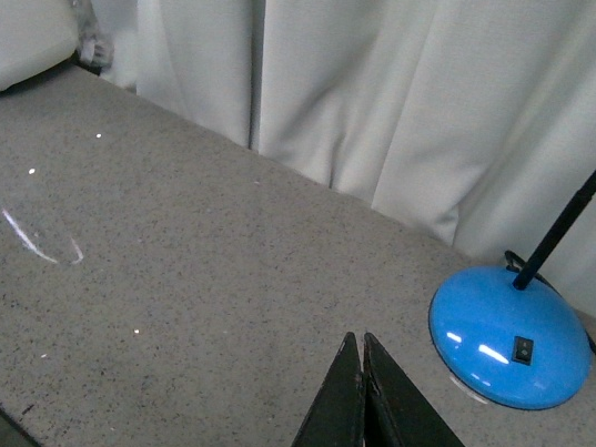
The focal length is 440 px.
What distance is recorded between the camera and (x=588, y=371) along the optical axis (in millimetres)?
354

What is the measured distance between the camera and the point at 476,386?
341 mm

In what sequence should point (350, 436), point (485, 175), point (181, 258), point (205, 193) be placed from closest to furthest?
point (350, 436)
point (485, 175)
point (181, 258)
point (205, 193)

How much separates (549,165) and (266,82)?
0.278 metres

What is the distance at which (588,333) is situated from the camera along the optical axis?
391 millimetres

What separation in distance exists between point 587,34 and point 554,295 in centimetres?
21.6

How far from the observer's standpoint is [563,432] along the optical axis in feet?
1.069

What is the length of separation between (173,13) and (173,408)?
37.6 centimetres

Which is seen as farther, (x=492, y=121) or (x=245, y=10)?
(x=245, y=10)

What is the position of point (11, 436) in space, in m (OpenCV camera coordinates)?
(-0.195, 0.145, 0.297)

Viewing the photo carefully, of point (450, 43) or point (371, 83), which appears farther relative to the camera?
point (371, 83)

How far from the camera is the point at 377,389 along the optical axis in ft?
0.256

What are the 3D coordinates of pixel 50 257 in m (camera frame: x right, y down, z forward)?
(-0.230, 0.032, 0.414)

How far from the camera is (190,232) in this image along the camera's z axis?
1.469 feet

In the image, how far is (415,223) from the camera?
458 millimetres

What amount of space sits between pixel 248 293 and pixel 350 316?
94mm

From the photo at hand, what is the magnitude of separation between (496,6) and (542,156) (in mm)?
129

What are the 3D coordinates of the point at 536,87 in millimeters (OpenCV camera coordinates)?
(180, -103, 330)

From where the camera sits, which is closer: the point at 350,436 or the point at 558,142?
the point at 350,436

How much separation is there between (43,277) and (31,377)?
0.319 ft

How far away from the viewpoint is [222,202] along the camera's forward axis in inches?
18.98

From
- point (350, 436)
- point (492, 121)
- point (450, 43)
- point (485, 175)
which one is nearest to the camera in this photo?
point (350, 436)

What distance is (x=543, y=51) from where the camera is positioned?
30.7 cm
